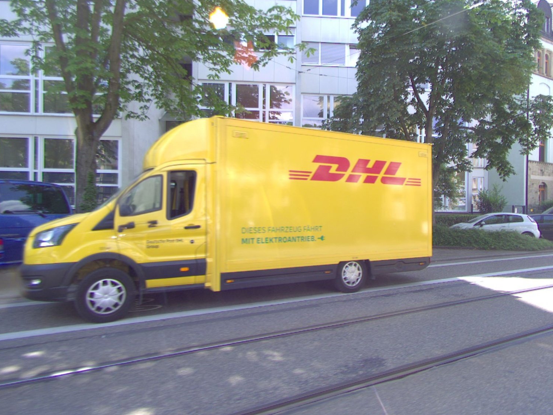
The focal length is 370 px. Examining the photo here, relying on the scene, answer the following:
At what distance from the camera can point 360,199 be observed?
21.8ft

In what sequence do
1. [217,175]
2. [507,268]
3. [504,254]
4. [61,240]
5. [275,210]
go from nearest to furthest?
[61,240]
[217,175]
[275,210]
[507,268]
[504,254]

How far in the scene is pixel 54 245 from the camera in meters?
4.82

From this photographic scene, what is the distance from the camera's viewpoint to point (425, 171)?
7314mm

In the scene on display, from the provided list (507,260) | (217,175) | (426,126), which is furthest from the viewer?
(426,126)

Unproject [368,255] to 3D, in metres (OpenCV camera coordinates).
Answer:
(1.71, 0.87, 6.68)

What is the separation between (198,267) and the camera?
216 inches

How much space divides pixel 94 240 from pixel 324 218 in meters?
3.46

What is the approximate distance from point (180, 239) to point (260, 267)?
51.2 inches

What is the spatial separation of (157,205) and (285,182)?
198 cm

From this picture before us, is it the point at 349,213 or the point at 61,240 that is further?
the point at 349,213

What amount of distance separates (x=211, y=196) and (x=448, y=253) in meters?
9.32

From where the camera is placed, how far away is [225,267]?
5.60 meters

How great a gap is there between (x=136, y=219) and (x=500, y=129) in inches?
640

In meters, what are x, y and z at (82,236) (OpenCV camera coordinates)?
(-2.48, 0.36, 4.93)

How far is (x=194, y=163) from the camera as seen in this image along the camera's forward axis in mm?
5555

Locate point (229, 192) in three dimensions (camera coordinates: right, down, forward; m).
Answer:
(-0.70, -0.21, 5.61)

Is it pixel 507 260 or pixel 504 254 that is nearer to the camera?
pixel 507 260

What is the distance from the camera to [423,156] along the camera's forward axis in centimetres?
729

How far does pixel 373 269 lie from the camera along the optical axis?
6755 mm

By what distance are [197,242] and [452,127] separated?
49.2ft

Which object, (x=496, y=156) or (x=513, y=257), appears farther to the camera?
(x=496, y=156)

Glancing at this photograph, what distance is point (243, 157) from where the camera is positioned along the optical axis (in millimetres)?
5714
